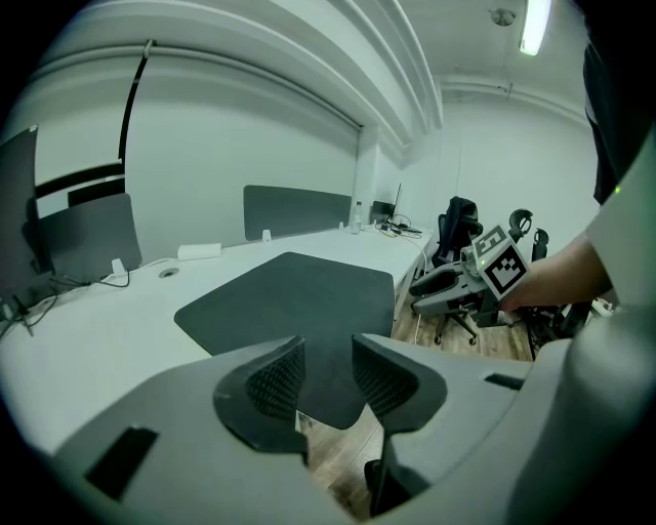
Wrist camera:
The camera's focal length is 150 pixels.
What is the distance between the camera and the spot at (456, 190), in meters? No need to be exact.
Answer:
about 1.70 m
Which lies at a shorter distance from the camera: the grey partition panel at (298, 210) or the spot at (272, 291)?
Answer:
the spot at (272, 291)
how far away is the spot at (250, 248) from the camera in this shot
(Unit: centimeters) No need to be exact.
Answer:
about 60 cm
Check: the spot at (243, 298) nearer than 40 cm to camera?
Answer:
yes
